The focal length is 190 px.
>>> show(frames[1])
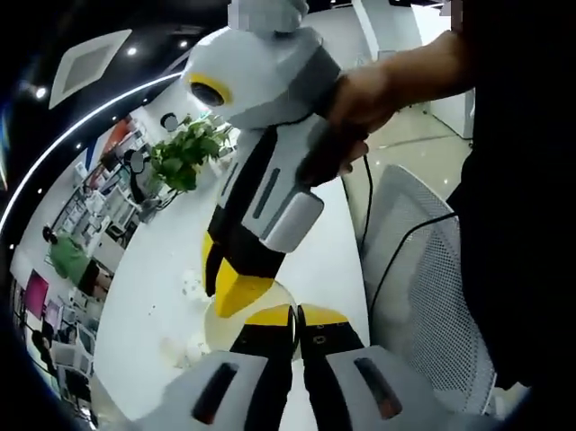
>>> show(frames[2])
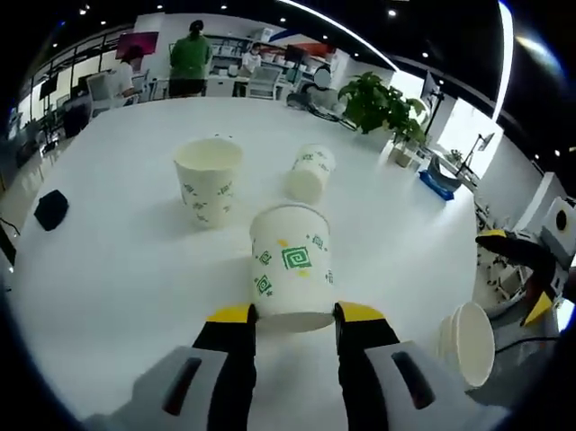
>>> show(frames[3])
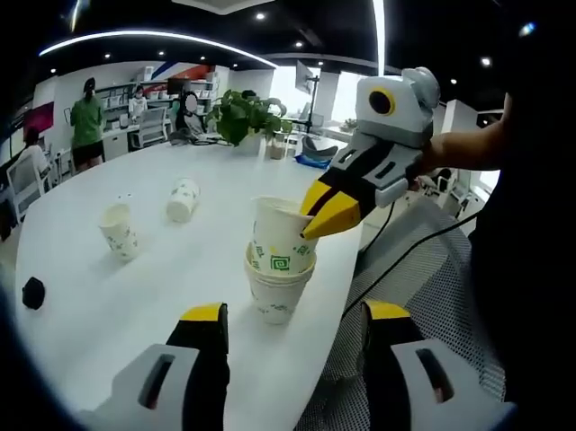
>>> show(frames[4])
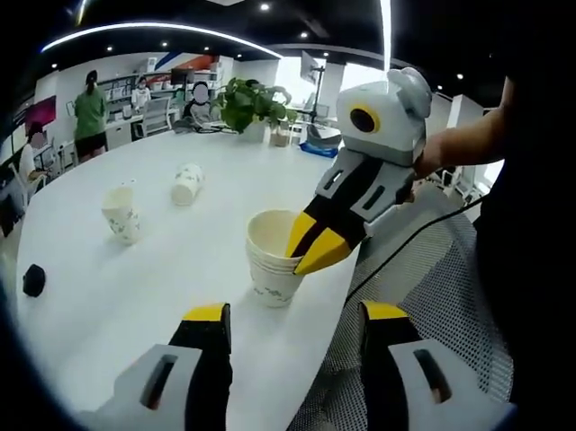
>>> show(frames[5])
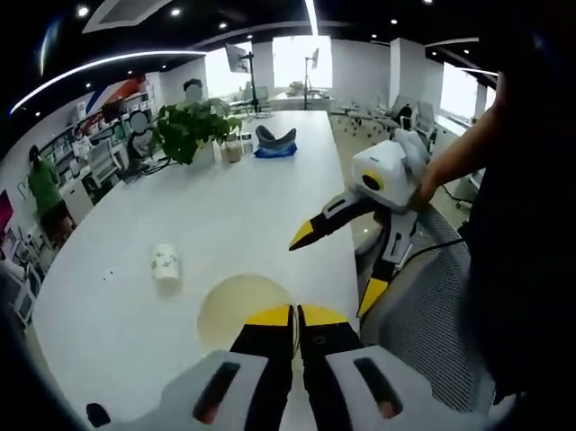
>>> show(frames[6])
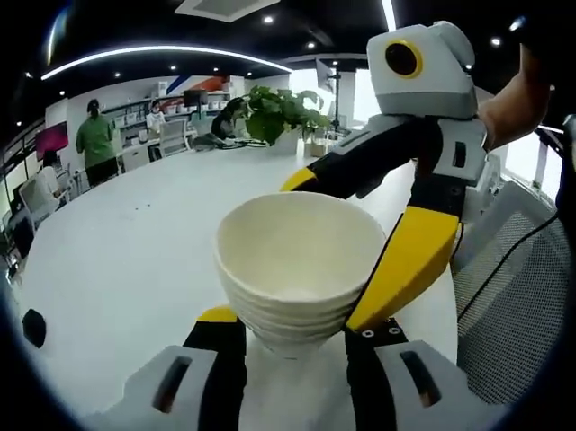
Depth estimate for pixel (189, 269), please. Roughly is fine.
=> 8 inches, roughly.
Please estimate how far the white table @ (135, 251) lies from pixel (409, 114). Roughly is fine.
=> 15 inches
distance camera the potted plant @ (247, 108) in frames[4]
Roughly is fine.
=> About 27 inches from the camera.
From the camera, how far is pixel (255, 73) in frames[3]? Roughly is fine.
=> The camera is 199 inches from pixel (255, 73) in frames[3].
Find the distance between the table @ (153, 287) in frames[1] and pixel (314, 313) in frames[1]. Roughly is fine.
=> I get 26 inches.
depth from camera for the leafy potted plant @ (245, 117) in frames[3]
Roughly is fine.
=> 27 inches, roughly.
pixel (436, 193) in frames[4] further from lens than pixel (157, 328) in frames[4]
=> yes
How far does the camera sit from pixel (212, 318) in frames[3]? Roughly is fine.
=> Approximately 3 inches.
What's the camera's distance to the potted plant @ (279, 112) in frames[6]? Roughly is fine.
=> The camera is 24 inches from the potted plant @ (279, 112) in frames[6].
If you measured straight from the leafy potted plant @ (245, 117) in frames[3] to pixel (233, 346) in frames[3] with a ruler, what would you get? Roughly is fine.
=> Estimated: 30 inches.
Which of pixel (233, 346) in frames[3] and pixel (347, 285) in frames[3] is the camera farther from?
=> Pixel (347, 285) in frames[3] is more distant.
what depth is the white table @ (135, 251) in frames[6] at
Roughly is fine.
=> Maybe 9 inches.
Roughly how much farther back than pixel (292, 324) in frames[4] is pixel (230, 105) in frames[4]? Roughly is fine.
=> Roughly 19 inches farther from the camera.
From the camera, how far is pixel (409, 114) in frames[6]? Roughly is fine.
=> 4 inches, roughly.
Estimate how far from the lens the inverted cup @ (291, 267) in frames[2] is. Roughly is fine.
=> That's 4 inches.
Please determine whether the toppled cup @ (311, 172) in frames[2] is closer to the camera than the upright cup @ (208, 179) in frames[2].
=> no
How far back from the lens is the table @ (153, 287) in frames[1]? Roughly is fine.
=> Depth: 19 inches.
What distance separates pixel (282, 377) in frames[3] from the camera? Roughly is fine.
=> Looks like 6 inches.
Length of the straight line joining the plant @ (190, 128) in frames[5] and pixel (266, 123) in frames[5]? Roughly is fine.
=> It's about 32 inches.
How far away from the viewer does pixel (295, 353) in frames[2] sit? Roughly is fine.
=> Its depth is about 5 inches.
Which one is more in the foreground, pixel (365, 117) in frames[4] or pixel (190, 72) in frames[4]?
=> Should be pixel (365, 117) in frames[4].
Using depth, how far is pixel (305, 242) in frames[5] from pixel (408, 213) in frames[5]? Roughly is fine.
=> Close to 6 inches.
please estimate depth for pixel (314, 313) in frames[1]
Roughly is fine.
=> About 4 inches.
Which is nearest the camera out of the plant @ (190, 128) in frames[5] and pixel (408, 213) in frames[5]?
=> Pixel (408, 213) in frames[5] is closest.
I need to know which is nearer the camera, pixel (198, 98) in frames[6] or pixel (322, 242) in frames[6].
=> Pixel (322, 242) in frames[6] is the nearer one.
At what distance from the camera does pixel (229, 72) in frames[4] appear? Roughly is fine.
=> 194 inches.
